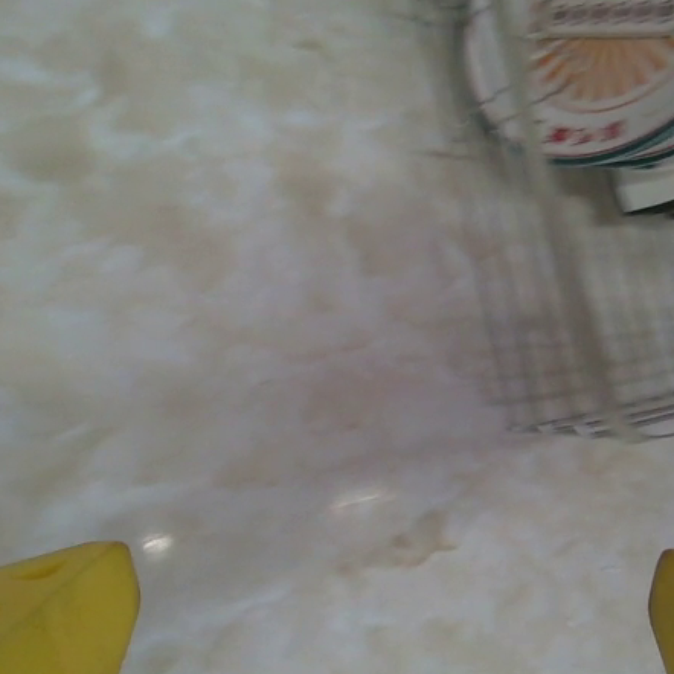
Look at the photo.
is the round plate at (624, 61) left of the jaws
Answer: Nope.
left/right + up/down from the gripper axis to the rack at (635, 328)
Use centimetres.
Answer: Aligning the claw with the rack at (635, 328) in the tool frame takes 19.8 cm to the right and 12.3 cm down.
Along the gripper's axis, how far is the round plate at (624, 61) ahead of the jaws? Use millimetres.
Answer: Something like 343 mm.
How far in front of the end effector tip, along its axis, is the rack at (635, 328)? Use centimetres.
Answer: Something like 38.5 cm.
